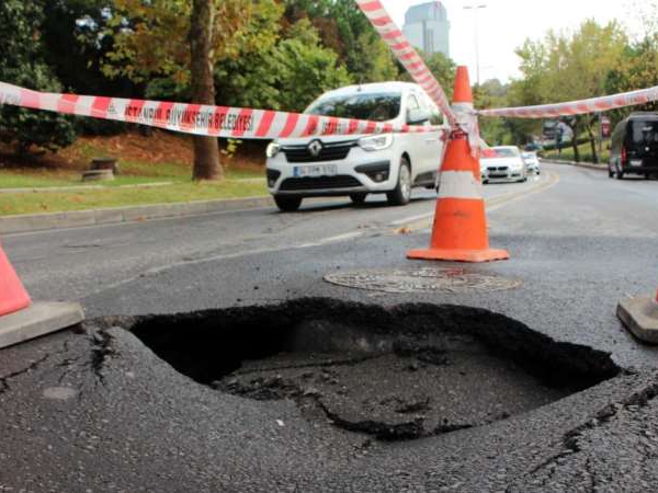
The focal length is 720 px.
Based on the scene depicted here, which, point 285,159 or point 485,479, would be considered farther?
point 285,159

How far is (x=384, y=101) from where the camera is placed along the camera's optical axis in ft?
39.0

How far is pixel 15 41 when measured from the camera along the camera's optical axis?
2090cm

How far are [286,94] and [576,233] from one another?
29174mm

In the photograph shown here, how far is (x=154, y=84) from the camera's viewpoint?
3191 cm

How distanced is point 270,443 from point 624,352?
1308mm

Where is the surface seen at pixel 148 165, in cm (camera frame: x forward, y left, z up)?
(2768, 689, 308)

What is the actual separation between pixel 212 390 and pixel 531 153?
35131 millimetres

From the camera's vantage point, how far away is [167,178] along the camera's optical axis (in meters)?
24.2

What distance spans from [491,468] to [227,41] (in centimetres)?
1771

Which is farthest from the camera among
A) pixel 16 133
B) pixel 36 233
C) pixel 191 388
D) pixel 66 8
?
pixel 66 8

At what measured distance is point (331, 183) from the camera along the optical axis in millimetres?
10923

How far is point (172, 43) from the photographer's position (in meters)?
19.1

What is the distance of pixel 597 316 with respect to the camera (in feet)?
10.2

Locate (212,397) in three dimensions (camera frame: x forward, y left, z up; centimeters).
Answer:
(238, 38, -50)

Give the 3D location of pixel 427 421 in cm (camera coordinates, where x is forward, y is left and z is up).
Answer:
(241, -33, -59)

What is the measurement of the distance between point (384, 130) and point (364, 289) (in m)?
1.67

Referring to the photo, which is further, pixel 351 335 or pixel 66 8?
pixel 66 8

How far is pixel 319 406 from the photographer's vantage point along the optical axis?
8.39 feet

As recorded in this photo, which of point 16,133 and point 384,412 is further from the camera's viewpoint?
point 16,133

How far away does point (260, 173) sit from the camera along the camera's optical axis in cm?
3286

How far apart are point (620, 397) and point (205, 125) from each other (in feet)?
11.0

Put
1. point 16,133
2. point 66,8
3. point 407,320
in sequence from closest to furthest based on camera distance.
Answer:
point 407,320, point 16,133, point 66,8
